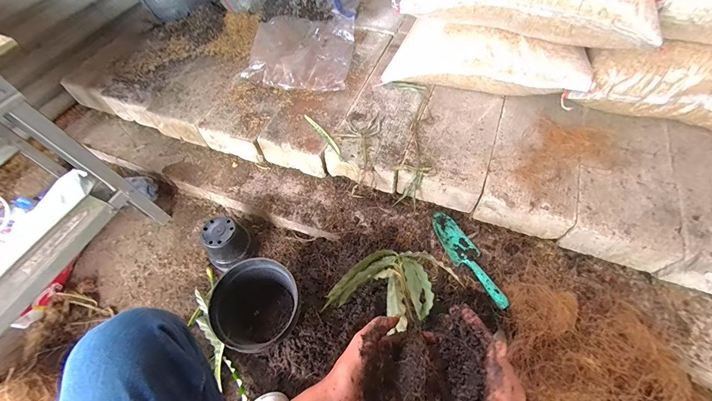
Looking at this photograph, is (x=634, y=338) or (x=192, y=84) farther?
(x=192, y=84)

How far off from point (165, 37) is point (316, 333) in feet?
4.22

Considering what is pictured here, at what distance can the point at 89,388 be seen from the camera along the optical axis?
331 millimetres

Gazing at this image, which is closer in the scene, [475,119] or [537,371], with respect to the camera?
[537,371]

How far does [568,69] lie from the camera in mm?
730

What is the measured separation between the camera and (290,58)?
41.50 inches

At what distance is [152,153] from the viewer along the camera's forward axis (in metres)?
1.02

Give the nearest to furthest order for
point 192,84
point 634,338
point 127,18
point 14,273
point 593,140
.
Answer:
point 634,338, point 14,273, point 593,140, point 192,84, point 127,18

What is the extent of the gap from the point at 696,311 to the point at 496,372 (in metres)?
0.71

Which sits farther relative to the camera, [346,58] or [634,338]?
[346,58]

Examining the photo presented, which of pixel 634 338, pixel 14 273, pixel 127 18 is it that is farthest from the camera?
pixel 127 18

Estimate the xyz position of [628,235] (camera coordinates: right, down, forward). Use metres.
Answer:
(0.573, 0.074, 0.663)

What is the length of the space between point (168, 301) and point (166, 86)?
0.71 m

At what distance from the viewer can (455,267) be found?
2.444 feet

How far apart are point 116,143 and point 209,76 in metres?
0.38

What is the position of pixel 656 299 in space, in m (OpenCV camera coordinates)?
(0.652, 0.214, 0.684)

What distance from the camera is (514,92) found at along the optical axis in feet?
2.82

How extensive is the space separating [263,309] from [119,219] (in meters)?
0.57

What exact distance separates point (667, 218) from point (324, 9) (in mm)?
1214

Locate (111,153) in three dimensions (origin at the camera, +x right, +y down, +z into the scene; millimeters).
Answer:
(-803, -153, 1036)

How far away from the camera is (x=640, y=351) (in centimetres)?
56.0

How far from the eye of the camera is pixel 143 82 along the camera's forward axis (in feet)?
3.54

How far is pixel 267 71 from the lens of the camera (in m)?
1.01
